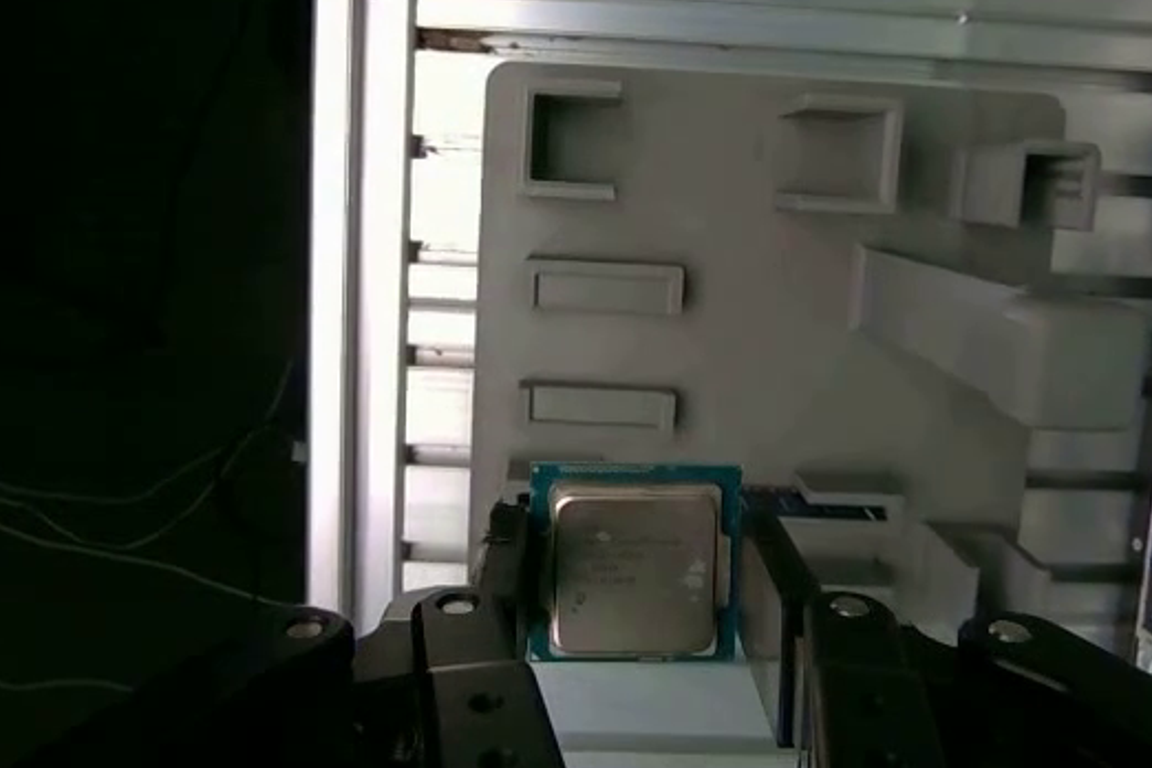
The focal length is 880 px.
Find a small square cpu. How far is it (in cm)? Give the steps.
Location: (636, 579)
Opposite edges: (635, 466), (635, 658)
Apparent span = 658 - 466 = 192 px
Real span ≈ 3.4 cm
Distance from the camera = focal length × real span / apparent span = 880 × 3.4 / 192 = 15.6 cm
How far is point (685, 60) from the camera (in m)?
0.329
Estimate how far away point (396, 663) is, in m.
0.107
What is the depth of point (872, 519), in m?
0.315
